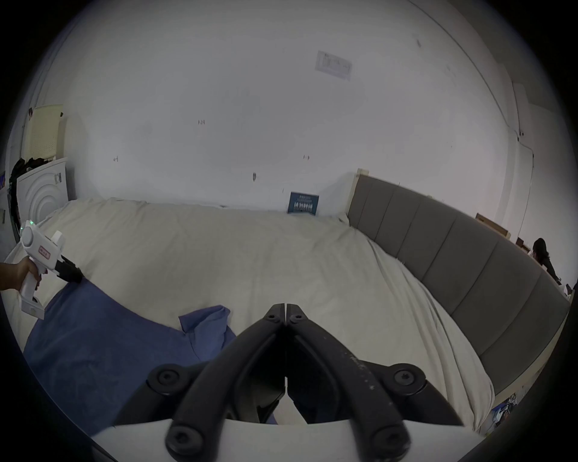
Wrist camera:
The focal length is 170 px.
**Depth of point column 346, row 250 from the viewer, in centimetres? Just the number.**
63.2

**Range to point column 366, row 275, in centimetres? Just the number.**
49.5

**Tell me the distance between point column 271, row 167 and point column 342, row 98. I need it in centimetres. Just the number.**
60.8

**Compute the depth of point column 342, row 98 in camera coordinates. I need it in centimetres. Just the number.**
77.7

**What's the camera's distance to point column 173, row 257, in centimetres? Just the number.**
42.1

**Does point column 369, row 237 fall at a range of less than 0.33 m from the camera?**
no

